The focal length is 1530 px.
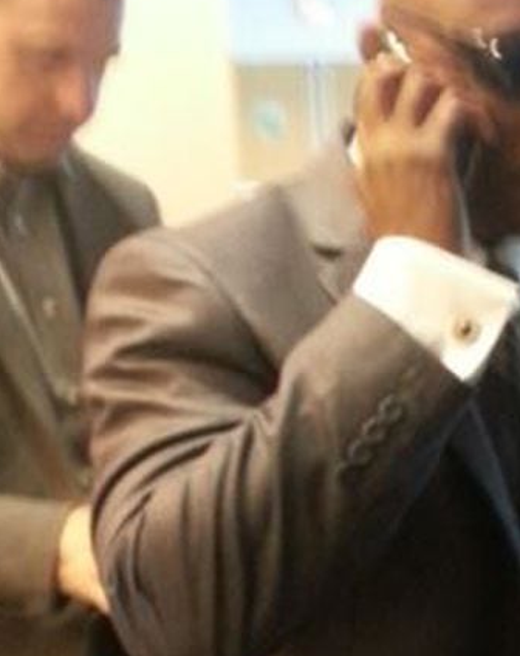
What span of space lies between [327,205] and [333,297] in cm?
6

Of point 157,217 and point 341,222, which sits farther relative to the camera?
point 157,217

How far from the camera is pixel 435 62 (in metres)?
0.84

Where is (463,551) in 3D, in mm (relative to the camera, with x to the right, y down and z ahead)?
(110, 121, 819)

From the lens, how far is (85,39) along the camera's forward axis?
1258 mm

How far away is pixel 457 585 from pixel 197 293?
0.21m

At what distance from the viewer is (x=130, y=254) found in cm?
85

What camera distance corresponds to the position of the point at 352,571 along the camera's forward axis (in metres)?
0.78

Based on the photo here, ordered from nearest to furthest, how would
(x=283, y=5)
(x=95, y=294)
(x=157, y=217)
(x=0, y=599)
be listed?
1. (x=95, y=294)
2. (x=0, y=599)
3. (x=157, y=217)
4. (x=283, y=5)

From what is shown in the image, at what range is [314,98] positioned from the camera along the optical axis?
5.60 feet

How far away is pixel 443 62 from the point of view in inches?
33.2

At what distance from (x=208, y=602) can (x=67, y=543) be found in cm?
39

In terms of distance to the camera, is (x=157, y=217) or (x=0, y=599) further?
(x=157, y=217)

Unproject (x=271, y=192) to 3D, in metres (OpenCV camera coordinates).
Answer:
(0.01, -0.08, 0.88)

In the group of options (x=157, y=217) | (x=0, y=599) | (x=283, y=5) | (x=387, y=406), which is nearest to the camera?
(x=387, y=406)

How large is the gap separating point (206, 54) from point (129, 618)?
1214mm

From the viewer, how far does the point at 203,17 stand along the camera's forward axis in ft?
6.31

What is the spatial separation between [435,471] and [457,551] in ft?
0.17

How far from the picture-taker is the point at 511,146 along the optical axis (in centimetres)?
86

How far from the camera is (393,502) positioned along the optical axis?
2.44 feet

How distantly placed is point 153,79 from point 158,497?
1.17 meters

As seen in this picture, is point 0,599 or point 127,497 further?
point 0,599

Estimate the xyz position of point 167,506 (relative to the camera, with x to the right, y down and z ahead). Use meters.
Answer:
(-0.05, 0.09, 0.76)
